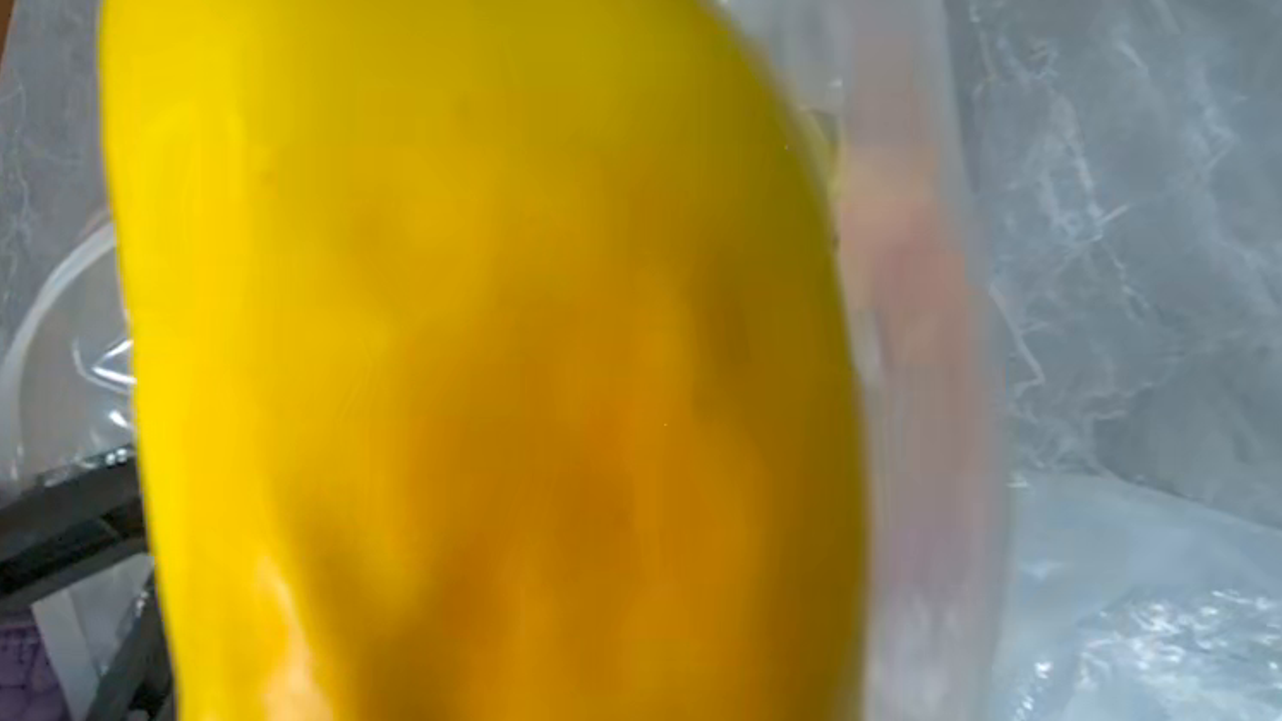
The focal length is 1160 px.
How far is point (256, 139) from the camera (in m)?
0.063
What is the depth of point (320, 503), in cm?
6.3
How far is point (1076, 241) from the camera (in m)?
0.284
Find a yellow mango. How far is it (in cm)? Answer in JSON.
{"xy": [495, 368], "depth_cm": 6.4}
